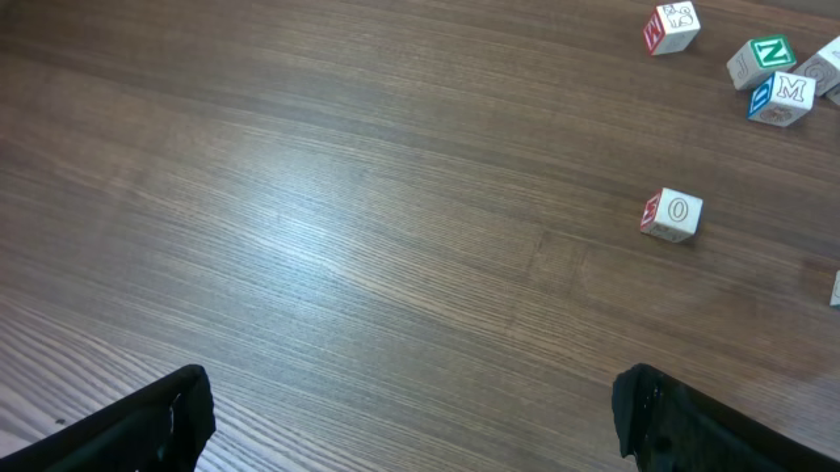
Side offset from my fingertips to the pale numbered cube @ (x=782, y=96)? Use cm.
right: 30.3 cm
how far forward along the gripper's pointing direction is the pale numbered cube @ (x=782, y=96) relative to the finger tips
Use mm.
about 299 mm
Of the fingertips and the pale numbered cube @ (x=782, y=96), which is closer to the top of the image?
the pale numbered cube @ (x=782, y=96)
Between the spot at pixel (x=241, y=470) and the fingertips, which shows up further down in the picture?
the spot at pixel (x=241, y=470)
